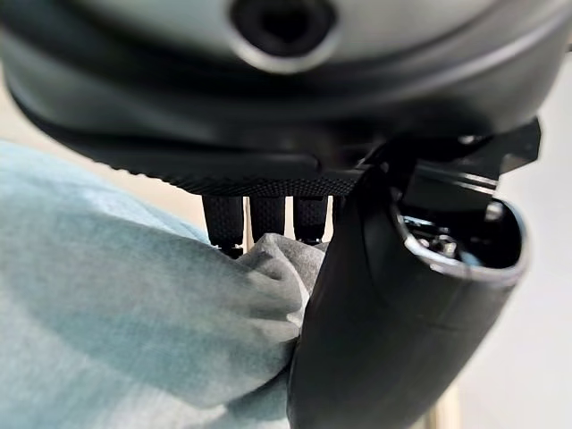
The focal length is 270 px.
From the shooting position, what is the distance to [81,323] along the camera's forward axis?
0.09 meters

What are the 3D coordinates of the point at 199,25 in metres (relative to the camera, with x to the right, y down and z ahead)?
(-0.015, -0.030, 0.041)

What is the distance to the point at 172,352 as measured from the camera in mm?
94

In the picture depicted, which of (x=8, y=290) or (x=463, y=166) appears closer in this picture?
(x=463, y=166)

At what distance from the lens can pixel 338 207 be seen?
10.5 centimetres

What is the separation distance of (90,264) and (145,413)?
0.178ft

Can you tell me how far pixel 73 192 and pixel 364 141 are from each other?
125 millimetres

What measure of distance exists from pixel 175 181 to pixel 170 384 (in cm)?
6.9

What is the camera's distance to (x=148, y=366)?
3.58 inches

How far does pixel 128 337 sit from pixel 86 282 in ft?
0.08

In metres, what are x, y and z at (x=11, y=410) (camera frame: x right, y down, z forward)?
(-0.080, 0.052, 0.072)

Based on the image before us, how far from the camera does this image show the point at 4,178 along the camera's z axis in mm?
112

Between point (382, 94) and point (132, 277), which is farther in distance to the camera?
point (132, 277)

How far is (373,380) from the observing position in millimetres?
70

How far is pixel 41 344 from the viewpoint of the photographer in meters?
0.08

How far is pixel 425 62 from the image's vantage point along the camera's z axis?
0.04 meters

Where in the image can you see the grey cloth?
(134, 313)
